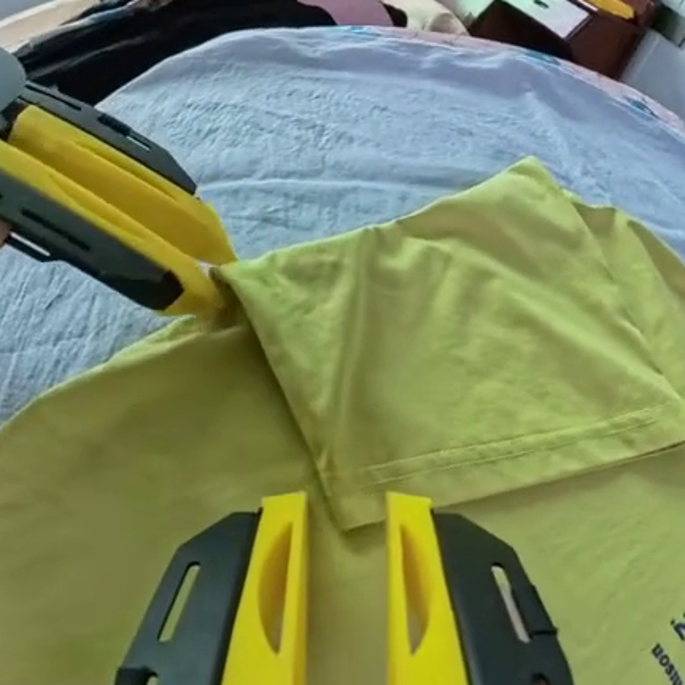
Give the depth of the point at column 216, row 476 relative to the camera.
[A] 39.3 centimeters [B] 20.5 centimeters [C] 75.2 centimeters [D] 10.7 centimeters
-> [B]
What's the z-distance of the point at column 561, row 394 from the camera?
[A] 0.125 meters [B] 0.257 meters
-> [B]
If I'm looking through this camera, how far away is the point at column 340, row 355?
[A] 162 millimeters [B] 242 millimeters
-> [B]
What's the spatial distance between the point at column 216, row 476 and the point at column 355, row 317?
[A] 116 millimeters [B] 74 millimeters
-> [A]
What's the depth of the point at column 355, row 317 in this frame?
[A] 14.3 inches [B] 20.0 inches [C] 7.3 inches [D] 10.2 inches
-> [D]
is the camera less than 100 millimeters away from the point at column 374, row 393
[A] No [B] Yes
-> [A]
